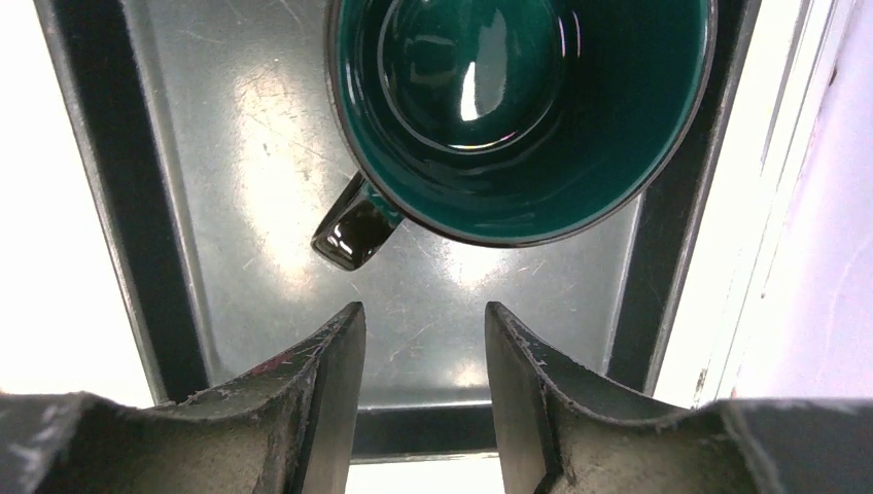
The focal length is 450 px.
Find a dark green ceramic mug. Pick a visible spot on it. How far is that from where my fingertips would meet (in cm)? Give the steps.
Where the fingertips would meet: pixel (424, 311), depth ≈ 14.9 cm
Dark green ceramic mug: pixel (517, 102), depth ≈ 17.3 cm
Ahead = object depth − fingertip depth = 17.3 − 14.9 = 2.4 cm
Right of the fingertips ≈ 3.5 cm
Down from the fingertips ≈ -7.8 cm
Distance = √(ahead² + right² + down²) = √(2.4² + 3.5² + (-7.8)²) = 8.9 cm
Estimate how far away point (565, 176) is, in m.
0.146
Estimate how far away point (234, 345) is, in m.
0.220
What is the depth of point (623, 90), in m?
0.140
